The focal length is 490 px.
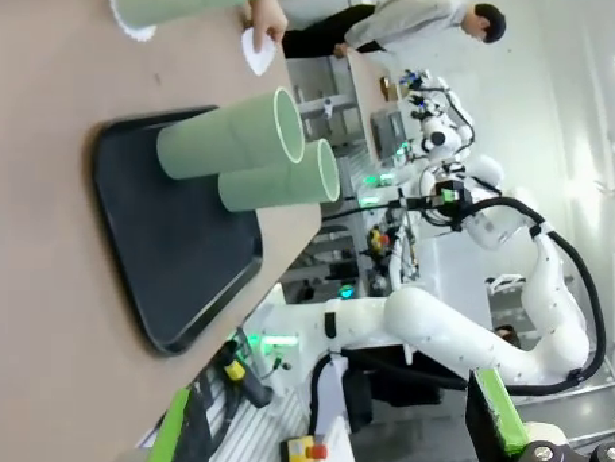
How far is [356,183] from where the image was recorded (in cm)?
253.5

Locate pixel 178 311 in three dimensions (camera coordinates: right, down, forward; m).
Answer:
(-0.150, 0.094, 0.556)

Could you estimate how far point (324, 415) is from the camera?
129.7 cm

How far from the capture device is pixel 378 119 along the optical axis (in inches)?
95.42

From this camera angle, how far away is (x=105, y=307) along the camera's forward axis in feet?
1.451

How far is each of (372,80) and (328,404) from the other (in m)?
1.869

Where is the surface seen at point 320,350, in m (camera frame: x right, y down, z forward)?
(0.028, 0.261, 1.054)

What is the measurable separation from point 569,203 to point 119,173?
5.175 meters

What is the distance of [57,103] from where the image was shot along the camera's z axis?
0.411 metres

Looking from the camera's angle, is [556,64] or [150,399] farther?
[556,64]

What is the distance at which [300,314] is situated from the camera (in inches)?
41.77

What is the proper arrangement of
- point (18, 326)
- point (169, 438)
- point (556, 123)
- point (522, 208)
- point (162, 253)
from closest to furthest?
point (169, 438) < point (18, 326) < point (162, 253) < point (522, 208) < point (556, 123)

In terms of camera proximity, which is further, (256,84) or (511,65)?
(511,65)

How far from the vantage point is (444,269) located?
2.514m

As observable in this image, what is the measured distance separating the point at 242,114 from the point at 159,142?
11.6cm

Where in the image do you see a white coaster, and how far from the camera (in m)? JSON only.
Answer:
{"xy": [140, 31], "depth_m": 0.553}

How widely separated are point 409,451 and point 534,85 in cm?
380.2

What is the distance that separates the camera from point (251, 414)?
3.212 feet
